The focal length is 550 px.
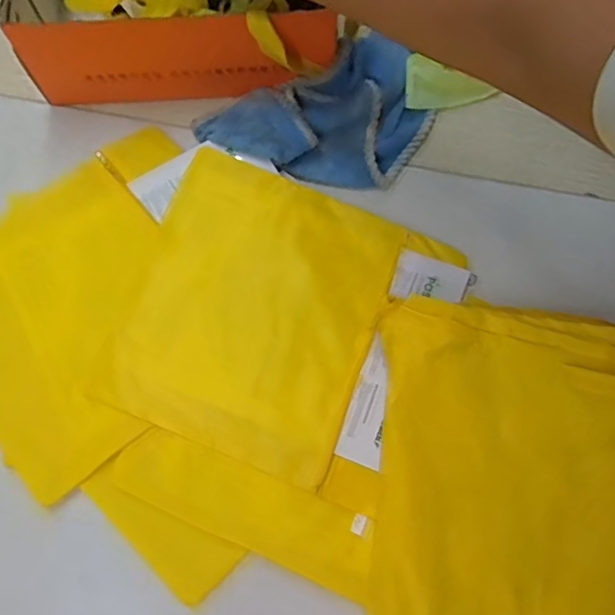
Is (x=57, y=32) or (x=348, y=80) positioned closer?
(x=57, y=32)

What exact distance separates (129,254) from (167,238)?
4.2cm

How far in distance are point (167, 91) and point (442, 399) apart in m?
0.414

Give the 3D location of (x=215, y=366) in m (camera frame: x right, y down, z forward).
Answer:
(-0.085, 0.054, 0.500)

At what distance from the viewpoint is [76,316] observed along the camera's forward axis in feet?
1.691

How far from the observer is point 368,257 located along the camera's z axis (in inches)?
21.04

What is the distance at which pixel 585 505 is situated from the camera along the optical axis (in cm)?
45.1

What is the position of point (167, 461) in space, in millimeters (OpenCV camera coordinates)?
(-123, 135, 479)

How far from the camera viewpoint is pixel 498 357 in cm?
46.6

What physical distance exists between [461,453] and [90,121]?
0.493m

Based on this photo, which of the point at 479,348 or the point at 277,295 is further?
the point at 277,295

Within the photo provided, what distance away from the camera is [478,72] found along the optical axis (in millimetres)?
361

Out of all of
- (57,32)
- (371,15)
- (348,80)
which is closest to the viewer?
(371,15)

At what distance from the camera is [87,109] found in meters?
0.583

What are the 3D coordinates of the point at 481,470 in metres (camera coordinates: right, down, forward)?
(0.143, 0.133, 0.447)

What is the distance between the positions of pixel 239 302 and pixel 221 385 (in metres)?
0.078

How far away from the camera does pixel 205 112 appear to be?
575mm

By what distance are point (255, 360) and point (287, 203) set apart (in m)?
0.155

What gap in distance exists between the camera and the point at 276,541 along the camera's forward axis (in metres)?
0.465

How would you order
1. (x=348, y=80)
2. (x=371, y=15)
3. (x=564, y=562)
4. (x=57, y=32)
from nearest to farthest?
(x=371, y=15) → (x=564, y=562) → (x=57, y=32) → (x=348, y=80)

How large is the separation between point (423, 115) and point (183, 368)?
1.206ft

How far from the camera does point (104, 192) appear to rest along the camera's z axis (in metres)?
0.552
